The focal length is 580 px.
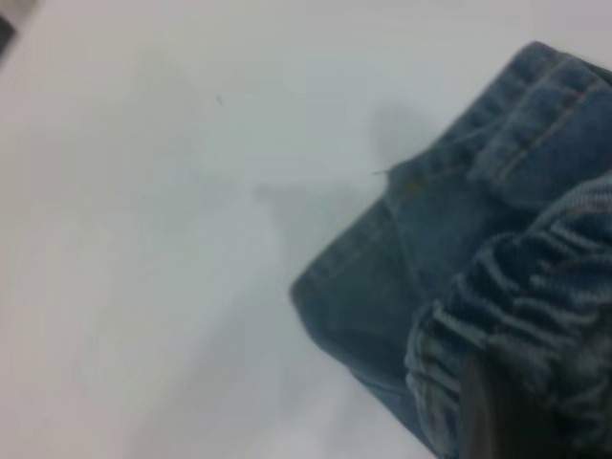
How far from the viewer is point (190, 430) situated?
30.3 centimetres

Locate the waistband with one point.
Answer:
(516, 287)

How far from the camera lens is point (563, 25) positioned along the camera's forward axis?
27.8 cm

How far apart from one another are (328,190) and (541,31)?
0.13 m

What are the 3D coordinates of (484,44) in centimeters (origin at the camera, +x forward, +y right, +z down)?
(29.7, 9.3, -9.6)

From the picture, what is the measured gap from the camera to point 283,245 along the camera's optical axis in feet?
1.03

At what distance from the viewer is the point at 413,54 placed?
0.32 meters

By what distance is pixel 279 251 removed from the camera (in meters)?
0.32

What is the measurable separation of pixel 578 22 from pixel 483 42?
4.4 centimetres

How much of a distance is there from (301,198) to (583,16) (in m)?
0.16

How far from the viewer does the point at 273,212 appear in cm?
32.8

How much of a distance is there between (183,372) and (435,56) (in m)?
0.22

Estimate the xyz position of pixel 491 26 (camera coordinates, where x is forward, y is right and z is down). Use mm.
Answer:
(299, 97, -106)

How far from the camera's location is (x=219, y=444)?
291 mm

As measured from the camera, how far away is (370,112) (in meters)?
0.32
